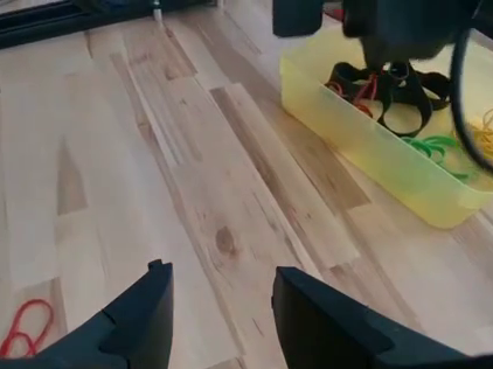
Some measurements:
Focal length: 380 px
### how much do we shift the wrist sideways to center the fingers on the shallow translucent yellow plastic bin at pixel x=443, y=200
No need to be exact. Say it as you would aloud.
right by twenty centimetres

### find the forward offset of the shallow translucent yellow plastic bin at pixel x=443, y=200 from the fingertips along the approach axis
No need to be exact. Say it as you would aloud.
twenty-one centimetres

